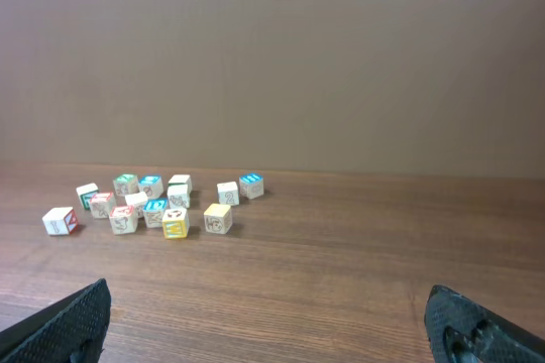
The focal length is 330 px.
Could the gripper sweep through the whole left half of the photo and hit the cat cube near (60, 220)? Return JSON. -> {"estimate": "yes"}
If this photo were rotated 90 degrees counterclockwise, would the white wooden cube near (124, 221) end up nearer the top or bottom? Return JSON. -> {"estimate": "bottom"}
Suppose the planner flips the frame vertically. Which side, right or left, holds the cat cube near (60, 220)? Return JSON. -> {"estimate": "left"}
